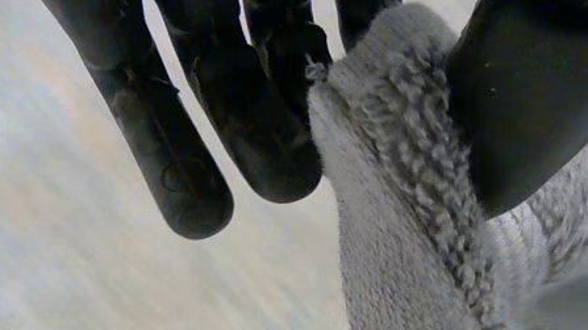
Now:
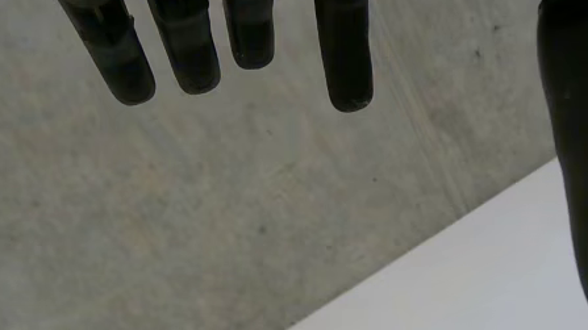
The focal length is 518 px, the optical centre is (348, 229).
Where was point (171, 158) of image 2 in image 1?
[257, 325]
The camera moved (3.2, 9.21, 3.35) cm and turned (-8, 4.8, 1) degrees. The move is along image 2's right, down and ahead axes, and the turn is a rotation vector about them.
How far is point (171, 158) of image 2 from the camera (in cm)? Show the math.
In image 1: (257, 325)
Lens distortion: small
Without the rotation = (257, 325) rotated by (8, -4.8, -1) degrees = (214, 255)
Shift in y = 255 - 158 = 97 px
Pixels from centre = 255 - 229 = 26 px
Depth = (focal length * move down - pixels from centre * move ahead) / shift = (518 * 9.21 - 26 * 3.35) / 97 = (4770.78 - 87.1) / 97 = 4683.68 / 97 = 48.3 cm
